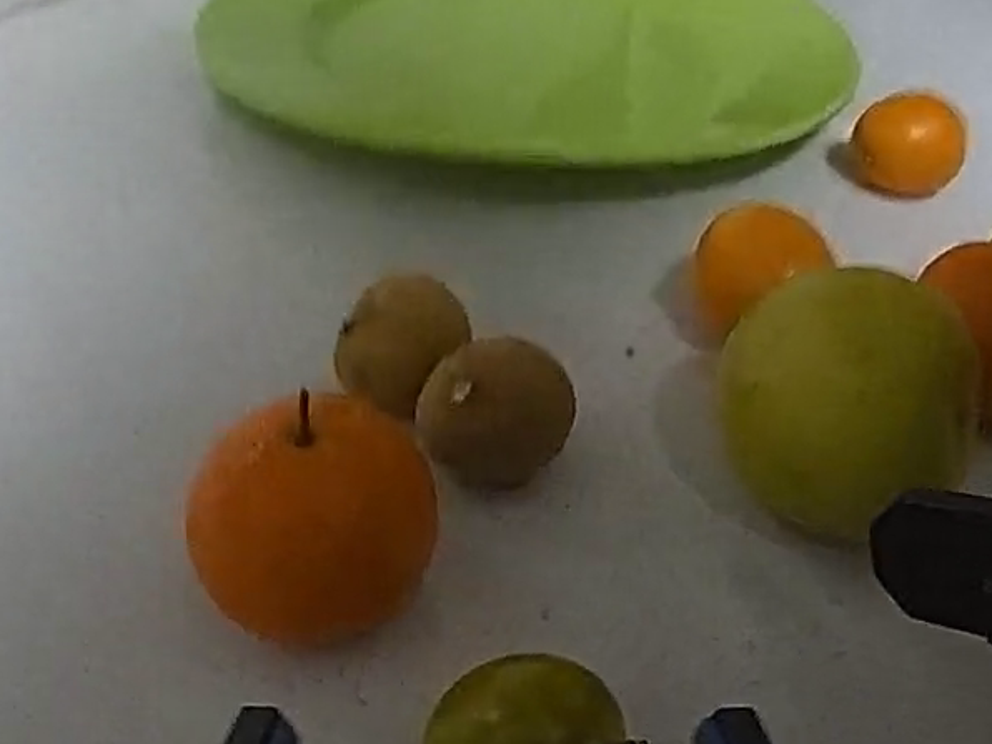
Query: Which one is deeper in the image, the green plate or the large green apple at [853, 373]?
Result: green plate
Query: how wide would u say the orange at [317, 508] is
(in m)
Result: 0.042
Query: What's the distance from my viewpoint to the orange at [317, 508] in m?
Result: 0.151
